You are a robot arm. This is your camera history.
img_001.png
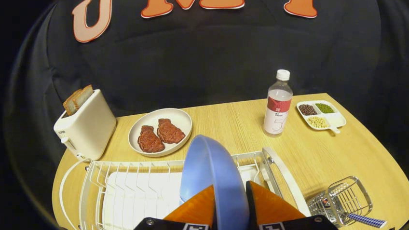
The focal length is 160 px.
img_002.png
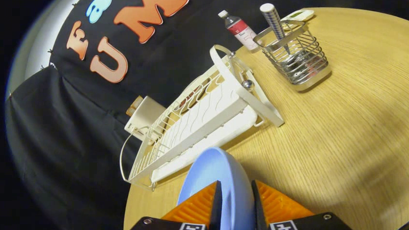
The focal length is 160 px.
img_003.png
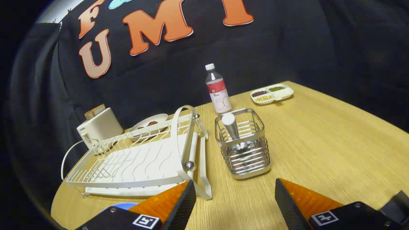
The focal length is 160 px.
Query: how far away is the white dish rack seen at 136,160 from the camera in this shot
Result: The depth is 408 mm.
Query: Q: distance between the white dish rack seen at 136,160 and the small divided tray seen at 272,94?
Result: About 508 mm apart.
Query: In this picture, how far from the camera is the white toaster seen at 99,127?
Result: Roughly 549 mm from the viewpoint.
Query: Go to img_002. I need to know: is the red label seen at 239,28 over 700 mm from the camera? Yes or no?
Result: No.
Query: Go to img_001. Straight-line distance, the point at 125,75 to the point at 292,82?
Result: 695 mm
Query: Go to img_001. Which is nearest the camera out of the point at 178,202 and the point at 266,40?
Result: Closer: the point at 178,202
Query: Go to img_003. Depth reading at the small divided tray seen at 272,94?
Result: I'd say 520 mm.
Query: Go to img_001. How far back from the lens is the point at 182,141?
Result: About 383 mm from the camera.
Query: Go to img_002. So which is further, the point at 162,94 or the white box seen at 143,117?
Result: The more distant is the point at 162,94.
